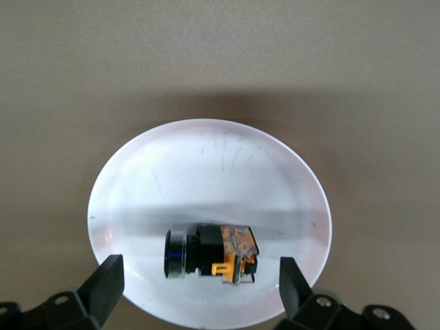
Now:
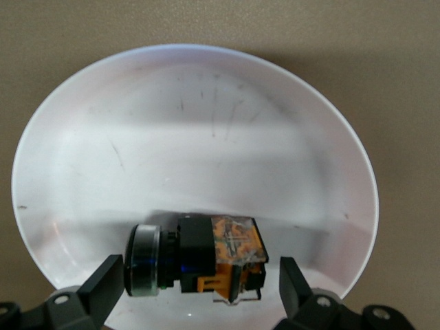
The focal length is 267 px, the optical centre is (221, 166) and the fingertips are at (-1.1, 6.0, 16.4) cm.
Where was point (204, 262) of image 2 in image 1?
[216, 255]
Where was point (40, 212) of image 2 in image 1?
[102, 220]
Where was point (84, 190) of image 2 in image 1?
[132, 206]
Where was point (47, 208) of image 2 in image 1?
[106, 218]
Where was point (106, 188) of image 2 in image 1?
[148, 205]
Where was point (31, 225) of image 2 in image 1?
[96, 229]
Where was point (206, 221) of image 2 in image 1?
[217, 228]
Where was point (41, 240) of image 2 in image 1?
[100, 240]
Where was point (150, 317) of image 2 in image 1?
[173, 301]
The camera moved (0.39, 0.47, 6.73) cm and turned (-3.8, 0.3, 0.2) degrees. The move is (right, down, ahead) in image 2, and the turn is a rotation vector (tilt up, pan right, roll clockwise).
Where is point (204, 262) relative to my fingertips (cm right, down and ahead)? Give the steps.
Same point in image 1: (216, 255)
Lens distortion: small
Without the rotation = (216, 255) rotated by (3.8, -0.3, -0.2) degrees = (215, 236)
Shift in y = 236 - 262 = -26 px
Pixels from centre = 236 - 166 = 70 px
Depth = (focal length * move down - pixels from centre * move ahead) / shift = (267 * 0.47 - 70 * 6.73) / (-26) = (125.49 - 471.1) / (-26) = -345.61 / (-26) = 13.3 cm
Right of the camera = (x - centre x) * depth / focal length = (204 - 221) * 13.3 / 267 = -0.8 cm
Down from the camera = (y - centre y) * depth / focal length = (262 - 166) * 13.3 / 267 = 4.8 cm
Offset = (right, down, depth) - fingertips = (-0.8, 4.8, 13.3) - (-1.1, 6.0, 16.4) = (0.3, -1.2, -3.1) cm
Between the fingers? maybe
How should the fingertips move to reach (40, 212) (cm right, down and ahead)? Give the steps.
Same point in image 1: (102, 220)
Lens distortion: small
Without the rotation = (102, 220) rotated by (3.8, -0.3, -0.2) degrees = (102, 202)
Shift in x = 102 - 40 = 62 px
Pixels from centre = 102 - 221 = -119 px
Depth = (focal length * move right - pixels from centre * move ahead) / shift = (267 * 0.39 - (-119) * 6.73) / 62 = (104.13 - (-800.87)) / 62 = 905 / 62 = 14.6 cm
Right of the camera ≈ -10.1 cm
Down from the camera ≈ 2.5 cm
Offset = (right, down, depth) - fingertips = (-10.1, 2.5, 14.6) - (-1.1, 6.0, 16.4) = (-9.0, -3.5, -1.8) cm
Between the fingers? no
